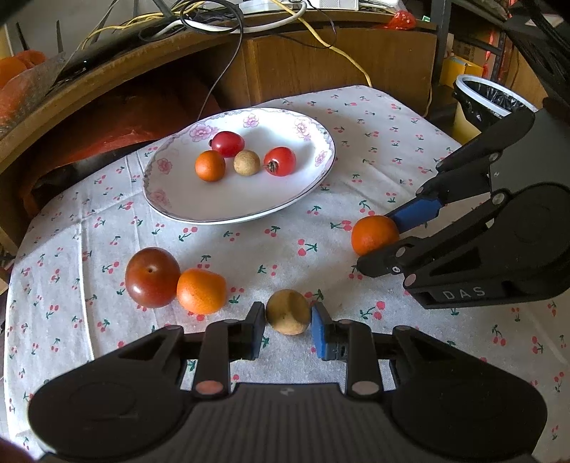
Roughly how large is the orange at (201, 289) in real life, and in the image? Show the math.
Real size ≈ 2.9 cm
Edge pixels: (200, 314), (203, 269)
Size in pixels = sqrt((203 - 200)^2 + (314 - 269)^2) = 45 px
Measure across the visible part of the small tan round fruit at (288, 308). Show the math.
Real size ≈ 2.7 cm
Edge pixels: (288, 289), (288, 335)
Size in pixels = 335 - 289 = 46 px
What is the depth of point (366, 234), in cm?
17.2
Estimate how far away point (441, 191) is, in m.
0.149
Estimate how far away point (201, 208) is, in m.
0.221
